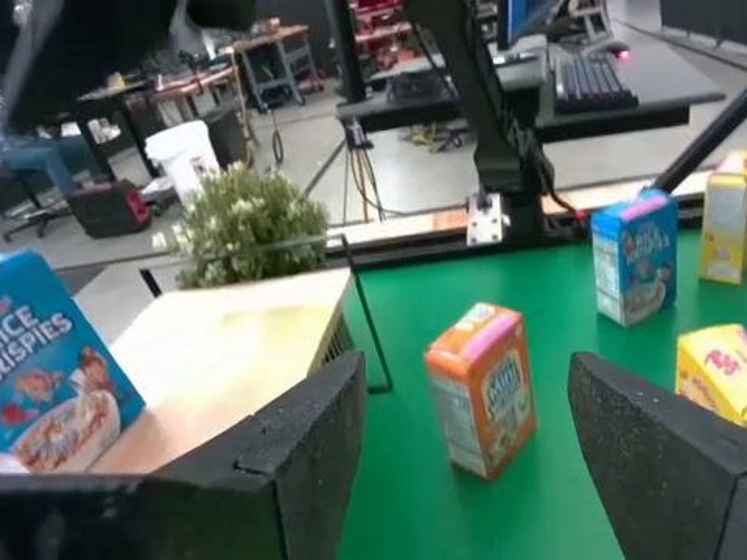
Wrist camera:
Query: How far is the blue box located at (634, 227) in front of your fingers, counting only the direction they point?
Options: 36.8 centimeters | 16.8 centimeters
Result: 36.8 centimeters
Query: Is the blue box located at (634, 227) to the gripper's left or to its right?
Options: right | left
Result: right
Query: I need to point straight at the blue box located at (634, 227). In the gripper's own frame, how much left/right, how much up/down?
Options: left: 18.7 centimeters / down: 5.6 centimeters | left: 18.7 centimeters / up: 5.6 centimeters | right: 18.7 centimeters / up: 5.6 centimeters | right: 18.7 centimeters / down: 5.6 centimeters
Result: right: 18.7 centimeters / down: 5.6 centimeters
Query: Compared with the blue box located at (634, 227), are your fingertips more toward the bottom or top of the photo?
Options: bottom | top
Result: bottom
